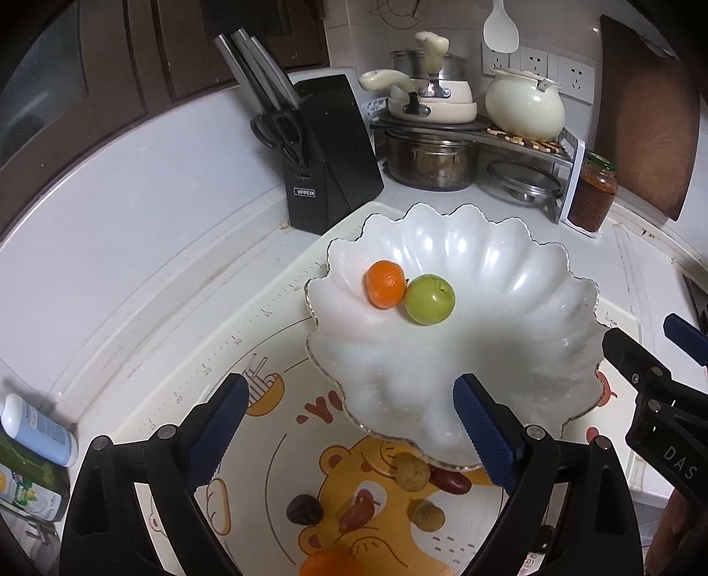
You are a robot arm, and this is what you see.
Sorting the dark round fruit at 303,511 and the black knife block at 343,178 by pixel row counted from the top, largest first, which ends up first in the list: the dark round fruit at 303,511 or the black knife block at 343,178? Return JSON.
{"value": "the dark round fruit"}
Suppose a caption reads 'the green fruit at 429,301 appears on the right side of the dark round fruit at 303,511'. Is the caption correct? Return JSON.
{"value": "yes"}
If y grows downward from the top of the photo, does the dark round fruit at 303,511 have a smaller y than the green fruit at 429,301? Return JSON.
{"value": "no"}
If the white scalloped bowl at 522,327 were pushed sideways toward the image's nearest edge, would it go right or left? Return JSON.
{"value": "right"}
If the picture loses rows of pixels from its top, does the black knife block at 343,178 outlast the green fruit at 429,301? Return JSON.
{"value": "no"}
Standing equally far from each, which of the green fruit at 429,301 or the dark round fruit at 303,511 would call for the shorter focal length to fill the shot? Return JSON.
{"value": "the green fruit"}
